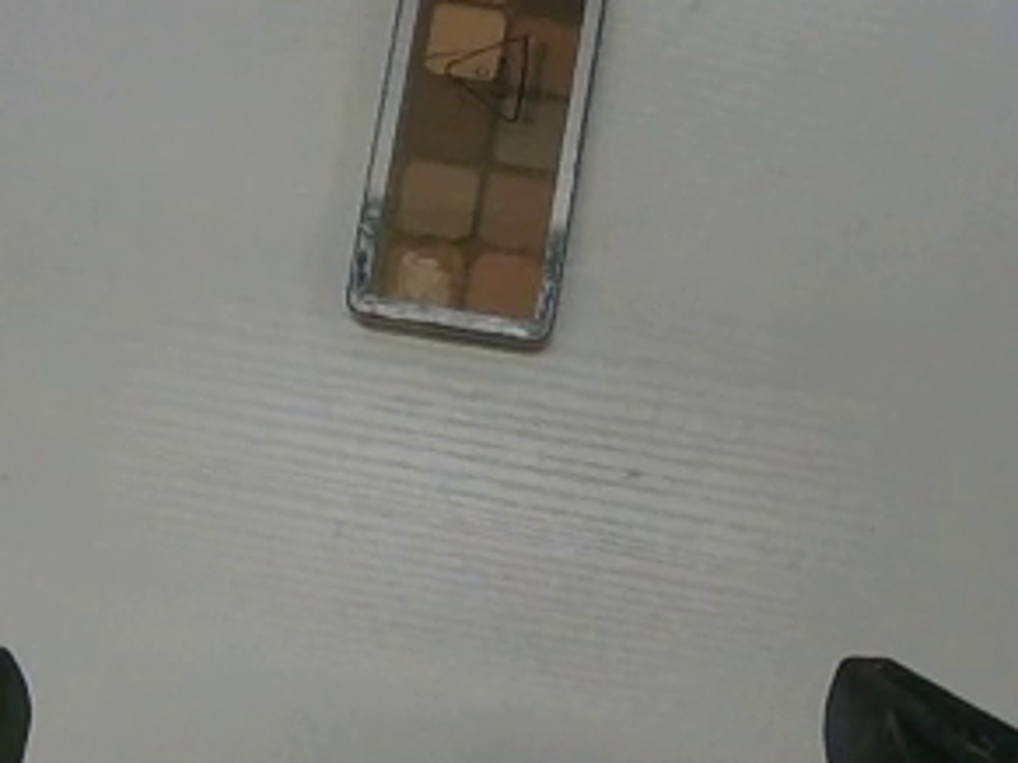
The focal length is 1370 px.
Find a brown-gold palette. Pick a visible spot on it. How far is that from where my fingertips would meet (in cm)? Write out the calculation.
Where the fingertips would meet: at (424, 679), depth ≈ 14.9 cm
Brown-gold palette: at (470, 187), depth ≈ 34.0 cm
Ahead = object depth - fingertip depth = 34.0 - 14.9 = 19.1 cm
Right of the fingertips ≈ 0.4 cm
Down from the fingertips ≈ -10.0 cm
Distance = √(ahead² + right² + down²) = √(19.1² + 0.4² + (-10.0)²) = 21.6 cm
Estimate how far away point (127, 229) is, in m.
0.35
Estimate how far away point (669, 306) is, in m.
0.34
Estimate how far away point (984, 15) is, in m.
0.35
